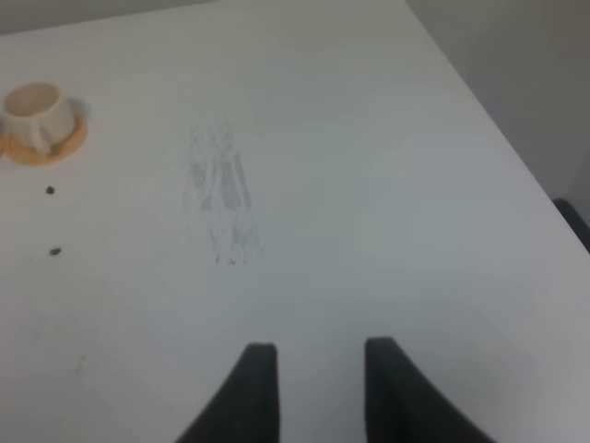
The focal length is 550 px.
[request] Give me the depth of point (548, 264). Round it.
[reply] Roughly 43 centimeters
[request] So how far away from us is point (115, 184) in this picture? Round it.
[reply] Roughly 49 centimeters
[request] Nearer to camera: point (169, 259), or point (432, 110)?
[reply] Point (169, 259)
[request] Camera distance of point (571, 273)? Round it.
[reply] Roughly 42 centimeters
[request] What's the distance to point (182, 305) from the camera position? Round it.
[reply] Roughly 41 centimeters
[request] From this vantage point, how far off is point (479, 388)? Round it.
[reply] Roughly 37 centimeters
